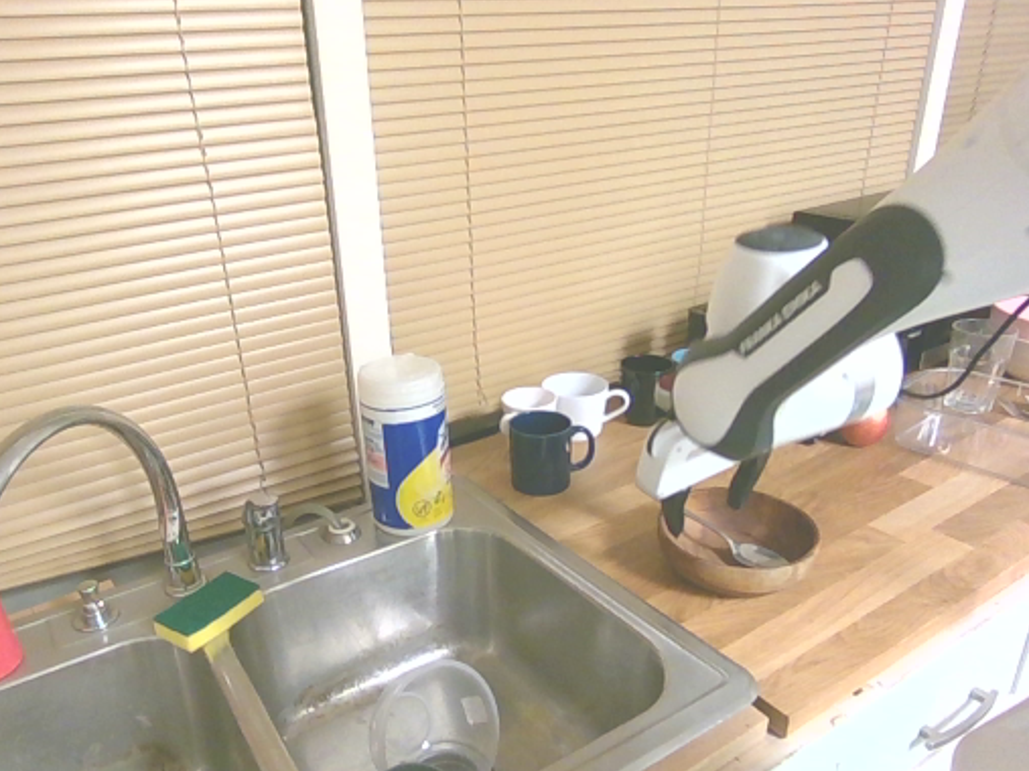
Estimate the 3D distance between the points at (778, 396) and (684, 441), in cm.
19.5
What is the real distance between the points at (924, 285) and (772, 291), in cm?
20.1
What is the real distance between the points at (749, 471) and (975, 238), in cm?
45.1
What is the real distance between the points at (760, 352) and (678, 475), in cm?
24.2
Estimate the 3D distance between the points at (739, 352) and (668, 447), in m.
0.189
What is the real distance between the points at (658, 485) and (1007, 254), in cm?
38.4
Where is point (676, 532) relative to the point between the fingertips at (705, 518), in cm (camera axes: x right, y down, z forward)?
-4.1, 1.2, -3.0
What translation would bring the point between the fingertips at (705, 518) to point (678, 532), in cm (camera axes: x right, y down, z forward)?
-4.0, 1.1, -3.3
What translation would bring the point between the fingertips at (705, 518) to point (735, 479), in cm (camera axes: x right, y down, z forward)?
3.1, -4.3, -0.7
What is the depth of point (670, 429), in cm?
75.3
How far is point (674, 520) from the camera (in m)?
0.854
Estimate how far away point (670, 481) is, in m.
0.780
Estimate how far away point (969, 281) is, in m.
0.450
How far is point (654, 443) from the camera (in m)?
0.755
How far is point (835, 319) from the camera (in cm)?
50.5
